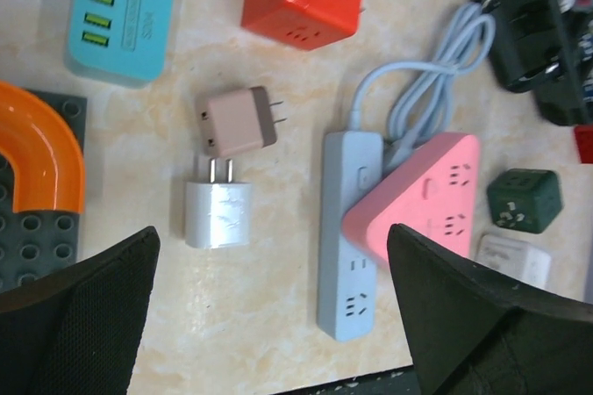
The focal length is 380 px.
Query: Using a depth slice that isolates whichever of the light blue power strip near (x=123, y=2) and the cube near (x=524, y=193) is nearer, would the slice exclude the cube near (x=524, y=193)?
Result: Yes
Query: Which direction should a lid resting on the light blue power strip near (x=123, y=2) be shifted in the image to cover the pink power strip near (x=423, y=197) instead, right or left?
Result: Right
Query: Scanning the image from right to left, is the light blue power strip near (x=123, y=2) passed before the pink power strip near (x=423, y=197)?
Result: No
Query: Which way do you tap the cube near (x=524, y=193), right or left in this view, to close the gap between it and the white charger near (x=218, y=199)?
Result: Left
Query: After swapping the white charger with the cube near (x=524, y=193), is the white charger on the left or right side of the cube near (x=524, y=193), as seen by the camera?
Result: Right
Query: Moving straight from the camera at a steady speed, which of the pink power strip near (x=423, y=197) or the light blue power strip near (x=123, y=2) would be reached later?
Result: The pink power strip
